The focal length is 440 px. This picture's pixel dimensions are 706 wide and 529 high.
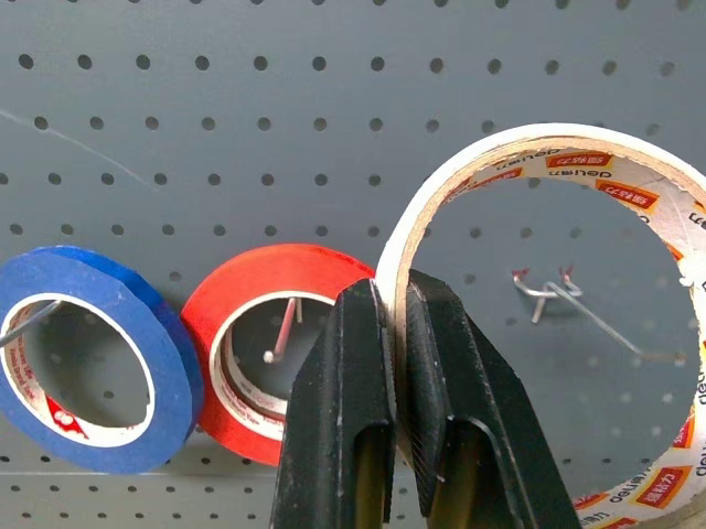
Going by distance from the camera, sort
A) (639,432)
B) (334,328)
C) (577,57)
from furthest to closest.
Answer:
(639,432) → (577,57) → (334,328)

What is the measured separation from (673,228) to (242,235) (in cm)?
15.9

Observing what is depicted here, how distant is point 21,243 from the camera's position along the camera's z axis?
0.200 metres

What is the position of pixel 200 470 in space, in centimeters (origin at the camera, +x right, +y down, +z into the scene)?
(-8.7, 12.2, 25.5)

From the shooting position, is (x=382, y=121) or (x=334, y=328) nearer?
(x=334, y=328)

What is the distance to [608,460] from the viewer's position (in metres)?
0.250

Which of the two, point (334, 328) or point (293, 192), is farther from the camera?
point (293, 192)

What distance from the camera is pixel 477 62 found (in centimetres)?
17.4

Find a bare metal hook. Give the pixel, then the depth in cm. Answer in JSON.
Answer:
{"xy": [548, 293], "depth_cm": 19.9}

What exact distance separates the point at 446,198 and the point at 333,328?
0.040 meters

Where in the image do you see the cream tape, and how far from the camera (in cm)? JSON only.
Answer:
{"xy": [531, 154], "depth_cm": 9.4}

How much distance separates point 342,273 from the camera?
178mm

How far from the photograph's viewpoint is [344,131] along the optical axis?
0.184m

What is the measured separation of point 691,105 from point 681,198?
0.391 feet

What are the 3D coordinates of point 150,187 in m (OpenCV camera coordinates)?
(-0.087, -0.034, 0.192)

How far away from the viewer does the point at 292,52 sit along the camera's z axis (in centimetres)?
17.3

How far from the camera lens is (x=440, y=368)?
0.215 ft

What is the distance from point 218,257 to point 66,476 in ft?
0.587

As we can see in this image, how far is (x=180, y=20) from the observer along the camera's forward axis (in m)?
0.170
